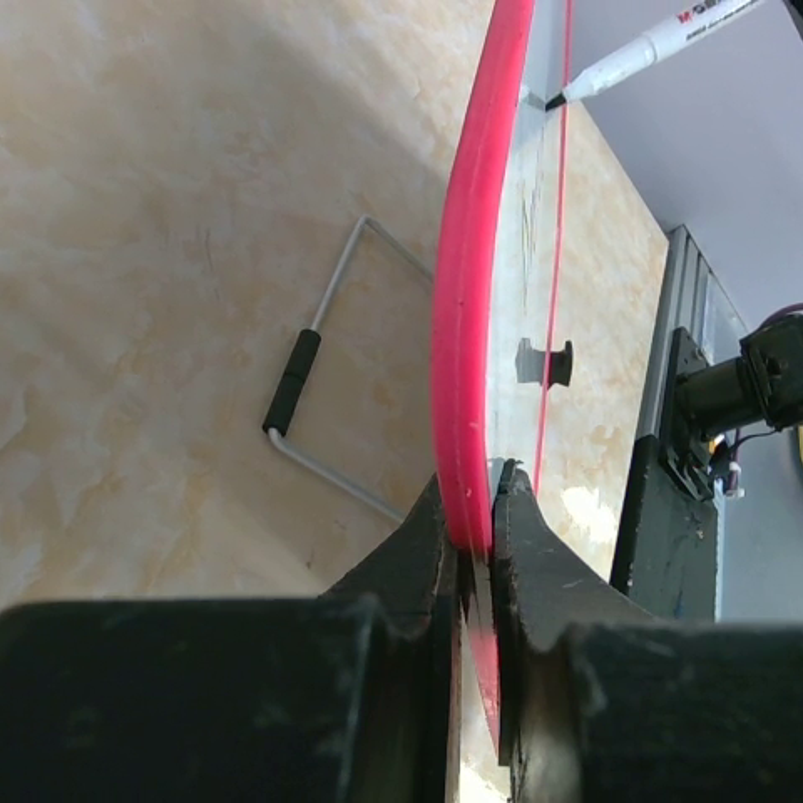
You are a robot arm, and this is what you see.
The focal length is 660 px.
<question>Which direction and how far sideways to align the fingertips with the marker near <690, 25> (inches)? Leave out the unit. Use signs: + is left.</question>
<answer>-2.4</answer>
<question>my fingertips and the black grip near <300, 363>, less than 10 inches apart?</question>
<answer>yes</answer>
<question>After a 2 inches push forward along its pointing axis, is the end effector still shy of the marker near <690, 25>?</question>
<answer>yes</answer>
